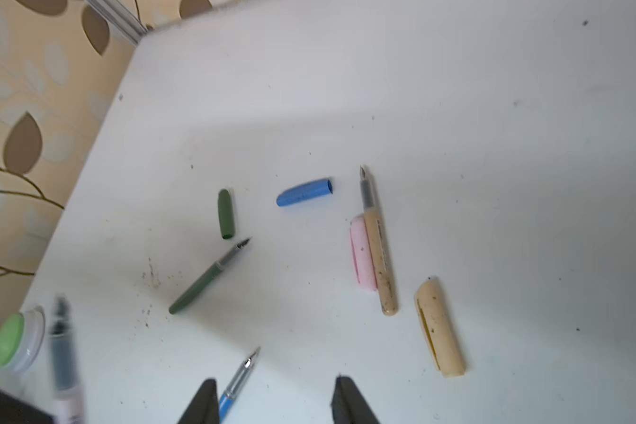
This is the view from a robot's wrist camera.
**Question:** Which of the green pen located at [216, 269] or the blue cap located at [317, 188] would a wiper moving downward from the image's top border reach sooner?
[1] the blue cap
[2] the green pen
**Answer:** [1] the blue cap

**Question:** If the items were listed from top to bottom as they appear in the image, would the green pen located at [216, 269] come before the blue cap located at [317, 188]?
[1] yes
[2] no
**Answer:** [2] no

**Question:** If every pixel's y is replaced by the image height minus y, which side of the green pen located at [216, 269] does the blue cap located at [317, 188] land on, right or left?
[1] right
[2] left
**Answer:** [1] right

**Question:** Horizontally in the camera view, the space between the tan pen located at [371, 212] and the green pen located at [216, 269] lies on which side of the green pen located at [216, 269], right or left?
[1] right
[2] left
**Answer:** [1] right

**Question:** On a round trip from its current spot to the tan pen located at [371, 212] and back, does the gripper's return leg head left in the camera view?
[1] no
[2] yes
**Answer:** [2] yes

